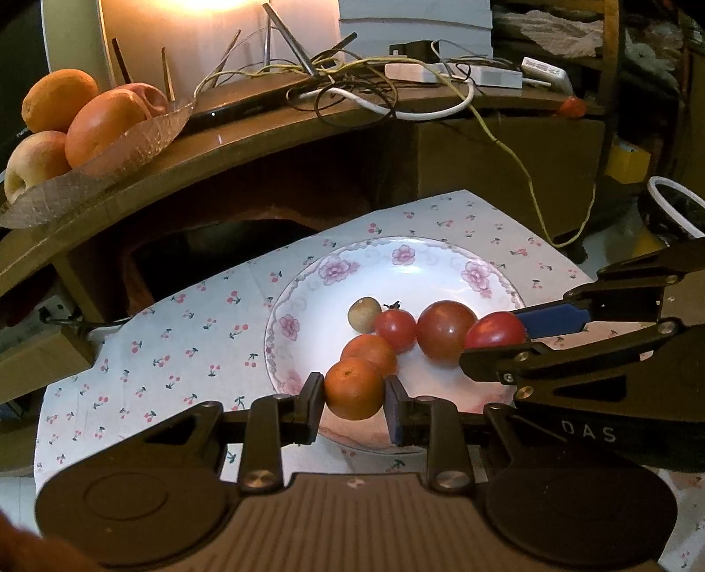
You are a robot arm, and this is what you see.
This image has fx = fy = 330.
If the only one of the small round brown fruit at column 363, row 312 and the tomato at column 500, row 328 left unmoved is the one nearest the lens, is the small round brown fruit at column 363, row 312 left unmoved? Answer in JSON. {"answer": "no"}
Suppose I flip the picture like a mirror. Where does the tomato at column 500, row 328 land relative to the orange at column 353, row 386: right or left? Answer in JSON. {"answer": "left"}
If the camera focused exactly on the tomato at column 500, row 328, would the small round brown fruit at column 363, row 312 be blurred because it lies behind the focus or in front of the focus? Answer in JSON. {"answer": "behind the focus"}
